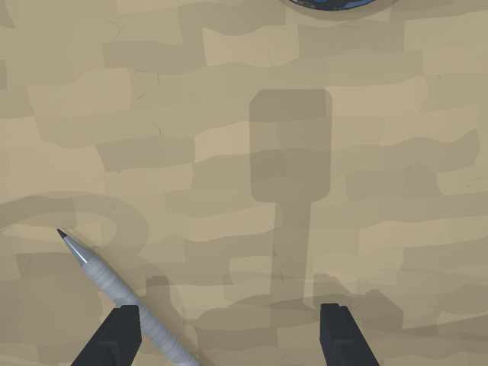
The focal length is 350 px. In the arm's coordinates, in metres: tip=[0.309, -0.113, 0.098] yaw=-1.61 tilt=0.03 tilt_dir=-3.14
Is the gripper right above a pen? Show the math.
Pen: pixel (129, 298)
Spot straight below the gripper: (234, 274)
Error right in the picture ≈ -0.053 m
Error up in the picture ≈ -0.009 m
Picture right, in the arm's axes = (cos(yaw), sin(yaw)) = (cos(-1.61), sin(-1.61)) = (-0.039, -0.999)
Picture up, in the arm's axes = (-sin(yaw), cos(yaw)) = (0.999, -0.039)
Move = error right · picture right + error up · picture up = -0.053 · (-0.039, -0.999) + (-0.009) · (0.999, -0.039) = (-0.007, 0.053) m
Goal = tip + move = (0.309, -0.113) + (-0.007, 0.053) = (0.302, -0.060) m
Length of the move = √((-0.007)² + 0.053²) = 0.053 m
Lined up (within 0.02 m)? 0.053 ≥ 0.02, so no
